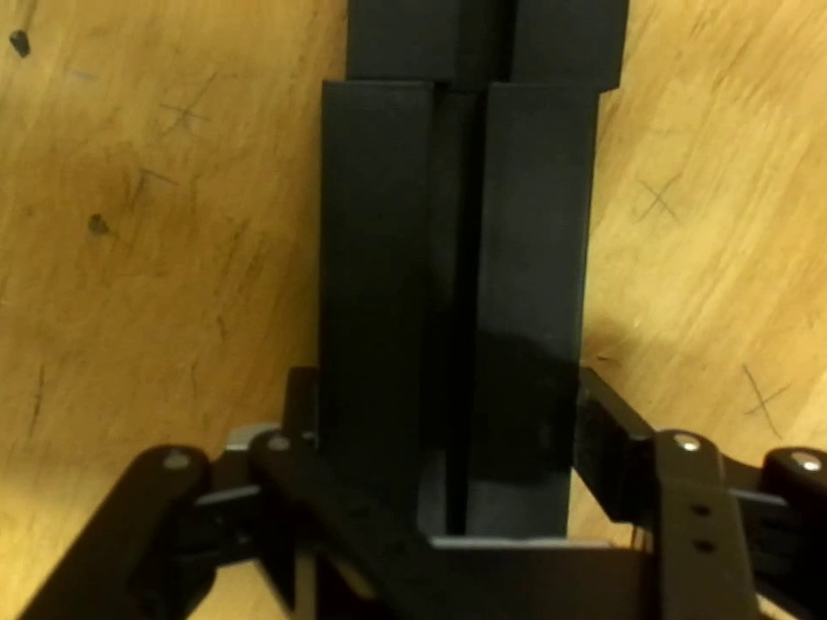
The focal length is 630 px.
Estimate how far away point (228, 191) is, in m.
0.17
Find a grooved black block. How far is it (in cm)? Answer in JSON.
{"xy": [542, 117], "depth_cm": 14.2}
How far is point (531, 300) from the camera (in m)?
0.15
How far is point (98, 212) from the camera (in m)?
0.17
